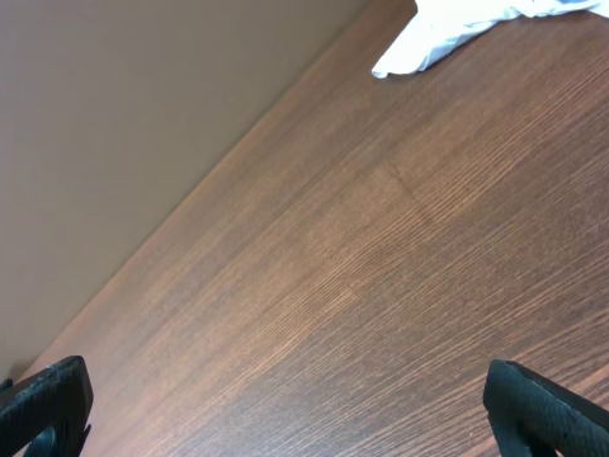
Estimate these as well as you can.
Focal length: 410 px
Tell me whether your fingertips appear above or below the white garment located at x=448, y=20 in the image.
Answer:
below
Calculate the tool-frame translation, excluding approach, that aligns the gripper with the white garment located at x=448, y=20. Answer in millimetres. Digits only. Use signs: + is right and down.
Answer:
(136, -88)
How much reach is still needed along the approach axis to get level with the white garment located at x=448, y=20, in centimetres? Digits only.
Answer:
34.6
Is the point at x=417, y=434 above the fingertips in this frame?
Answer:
no
